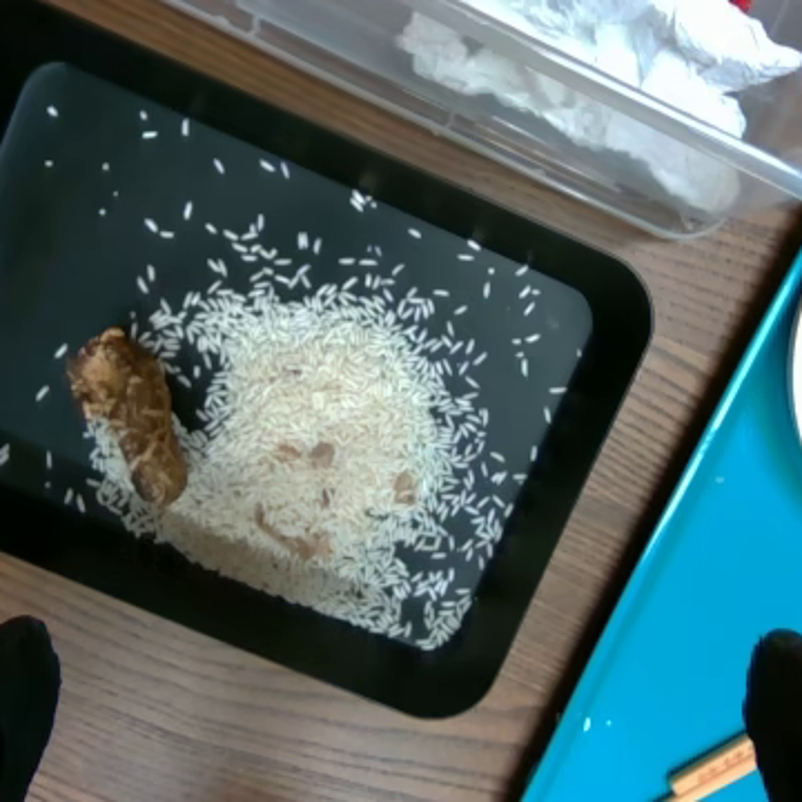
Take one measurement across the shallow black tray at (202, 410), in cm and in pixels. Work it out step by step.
Physical span ≈ 19.8 cm
Edges: (126, 601), (317, 128)
Apparent span = √((317 − 126)² + (601 − 128)²) = 510 px
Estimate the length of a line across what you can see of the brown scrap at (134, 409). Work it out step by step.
Physical span ≈ 6.6 cm
Edges: (89, 341), (186, 487)
Apparent span = √((186 − 89)² + (487 − 341)²) = 175 px
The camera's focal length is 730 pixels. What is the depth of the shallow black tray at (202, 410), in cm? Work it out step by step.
Depth = focal length × physical span / apparent span = 730 × 19.8 / 510 = 28.3 cm
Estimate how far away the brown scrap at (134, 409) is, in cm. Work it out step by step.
Depth = focal length × physical span / apparent span = 730 × 6.6 / 175 = 27.5 cm
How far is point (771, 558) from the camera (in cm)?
30.9
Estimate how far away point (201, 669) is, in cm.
30.9
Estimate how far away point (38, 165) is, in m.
0.284
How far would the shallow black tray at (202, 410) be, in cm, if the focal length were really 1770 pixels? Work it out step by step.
Depth = focal length × physical span / apparent span = 1770 × 19.8 / 510 = 68.7 cm
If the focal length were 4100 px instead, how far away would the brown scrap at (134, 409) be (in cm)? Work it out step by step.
Depth = focal length × physical span / apparent span = 4100 × 6.6 / 175 = 154.6 cm
